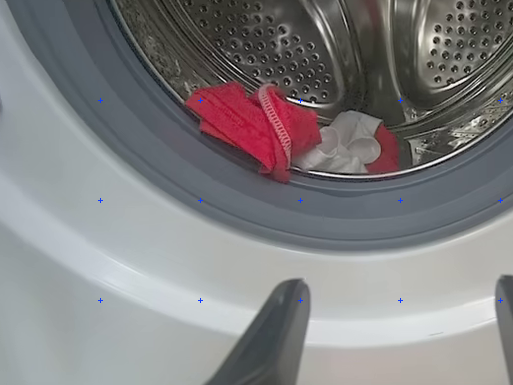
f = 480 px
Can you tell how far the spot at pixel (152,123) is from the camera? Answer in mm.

326 mm

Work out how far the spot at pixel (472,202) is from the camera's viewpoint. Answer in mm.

299 mm

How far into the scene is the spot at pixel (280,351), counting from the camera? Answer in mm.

89 mm

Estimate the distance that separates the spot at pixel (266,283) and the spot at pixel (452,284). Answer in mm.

141 mm

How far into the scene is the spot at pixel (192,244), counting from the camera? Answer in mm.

356 mm

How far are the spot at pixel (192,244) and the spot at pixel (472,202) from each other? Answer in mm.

194 mm

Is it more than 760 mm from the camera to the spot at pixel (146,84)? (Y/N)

N

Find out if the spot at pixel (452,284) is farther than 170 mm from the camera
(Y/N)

Y

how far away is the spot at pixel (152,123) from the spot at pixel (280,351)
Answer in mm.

255 mm

